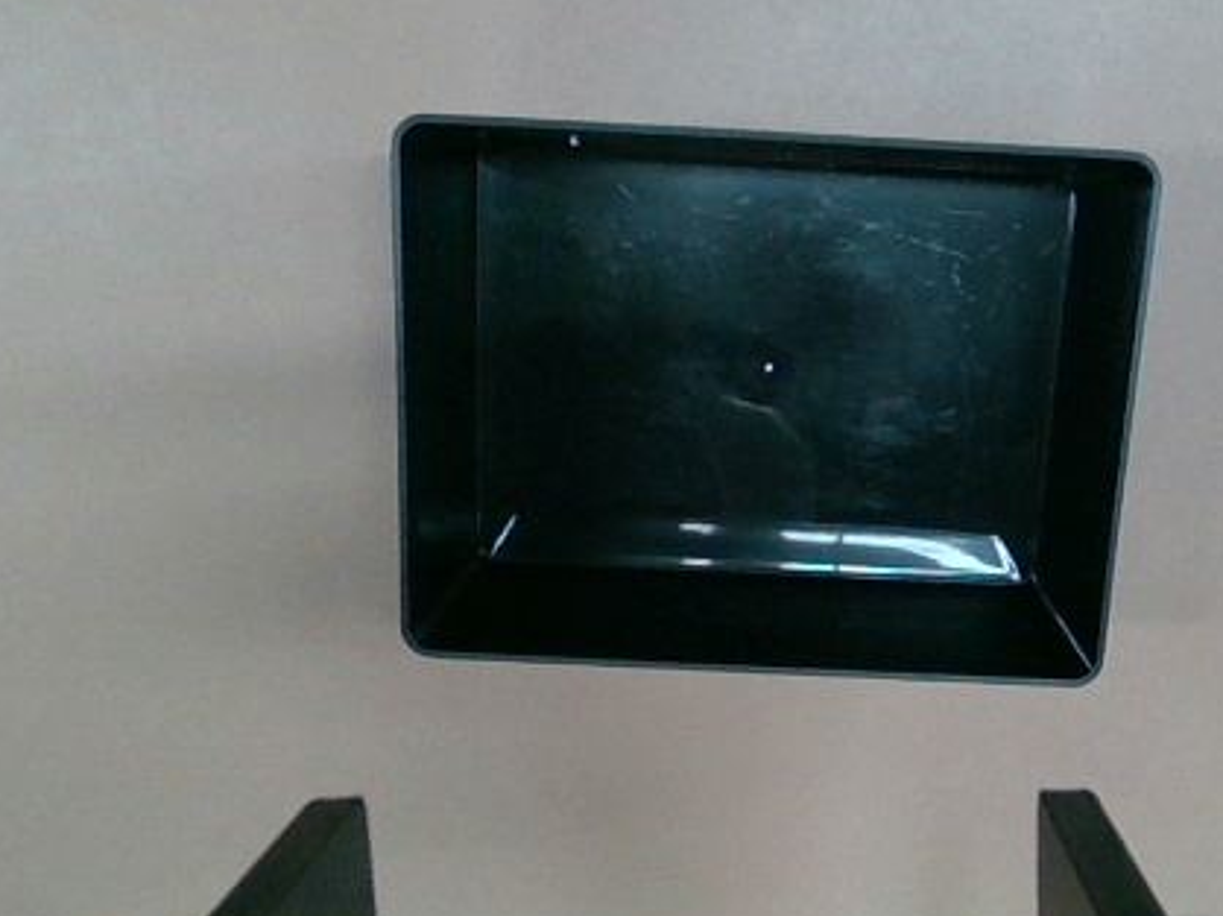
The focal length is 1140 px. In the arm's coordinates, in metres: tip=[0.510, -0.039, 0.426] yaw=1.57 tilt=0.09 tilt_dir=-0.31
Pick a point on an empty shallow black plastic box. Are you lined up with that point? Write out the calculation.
Empty shallow black plastic box: at (765, 399)
Spot straight below the gripper: (773, 347)
Gap right in the image ≈ -0.004 m
Gap up in the image ≈ -0.027 m
Image right, in the arm's axes = (cos(yaw), sin(yaw)) = (cos(1.57), sin(1.57)) = (0.001, 1.000)
Image up, in the arm's axes = (-sin(yaw), cos(yaw)) = (-1.000, 0.001)
Move = gap right × image right + gap up × image up = -0.004 × (0.001, 1.000) + (-0.027) × (-1.000, 0.001) = (0.027, -0.004) m
Target = tip + move = (0.510, -0.039) + (0.027, -0.004) = (0.537, -0.043) m
Distance to move = √(0.027² + (-0.004)²) = 0.027 m
Lined up (within 0.02 m)? 0.027 ≥ 0.02, so no
